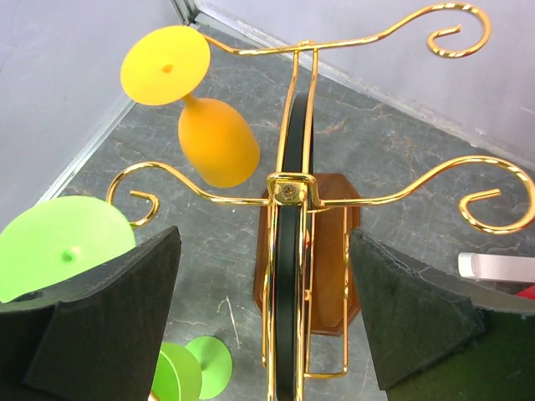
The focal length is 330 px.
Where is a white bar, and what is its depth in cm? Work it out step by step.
Location: (478, 266)
Edges: (496, 280), (497, 255)
Size in pixels = √((497 − 496)² + (280 − 255)²) = 25 px
Physical size ≈ 3.0 cm
Distance from the camera = focal length × physical size / size in pixels = 330 × 3.0 / 25 = 39.6 cm
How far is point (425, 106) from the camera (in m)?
0.459
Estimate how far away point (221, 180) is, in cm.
39.6
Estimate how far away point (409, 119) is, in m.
0.484
